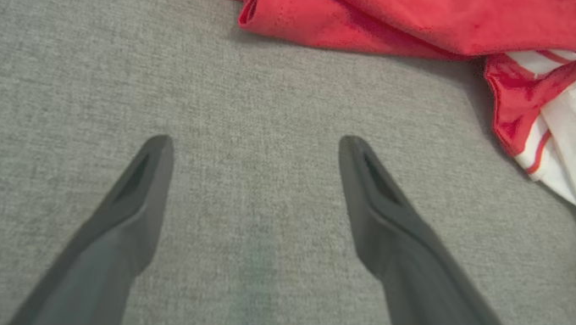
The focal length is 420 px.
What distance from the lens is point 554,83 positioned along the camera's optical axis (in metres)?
0.232

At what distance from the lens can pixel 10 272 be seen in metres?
0.095

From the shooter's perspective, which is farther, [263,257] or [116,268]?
[263,257]

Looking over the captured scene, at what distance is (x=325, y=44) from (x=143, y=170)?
12.5 centimetres

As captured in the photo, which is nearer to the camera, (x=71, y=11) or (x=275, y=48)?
(x=71, y=11)

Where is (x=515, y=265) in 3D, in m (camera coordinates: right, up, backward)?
(0.095, -0.043, -0.186)

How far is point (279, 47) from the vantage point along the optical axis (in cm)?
17.8

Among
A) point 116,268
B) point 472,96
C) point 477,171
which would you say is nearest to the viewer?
point 116,268

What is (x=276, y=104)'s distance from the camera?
161 mm

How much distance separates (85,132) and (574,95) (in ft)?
0.782

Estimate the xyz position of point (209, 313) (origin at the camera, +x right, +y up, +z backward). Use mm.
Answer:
(-22, -41, -116)

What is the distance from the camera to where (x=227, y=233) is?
0.418ft

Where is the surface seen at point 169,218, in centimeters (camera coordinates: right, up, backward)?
(-3.5, -1.6, -12.0)

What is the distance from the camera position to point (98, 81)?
0.128 m

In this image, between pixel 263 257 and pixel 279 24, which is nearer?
pixel 263 257

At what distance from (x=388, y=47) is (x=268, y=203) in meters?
0.112

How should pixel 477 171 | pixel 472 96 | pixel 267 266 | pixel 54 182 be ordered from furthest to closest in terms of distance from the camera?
1. pixel 472 96
2. pixel 477 171
3. pixel 267 266
4. pixel 54 182

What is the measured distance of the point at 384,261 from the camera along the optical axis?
8.0 centimetres

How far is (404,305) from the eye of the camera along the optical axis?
72 mm

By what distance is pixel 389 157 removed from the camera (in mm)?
178

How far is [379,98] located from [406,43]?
0.037 metres

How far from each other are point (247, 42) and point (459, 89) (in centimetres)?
12.6

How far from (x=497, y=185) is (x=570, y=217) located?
0.168 feet
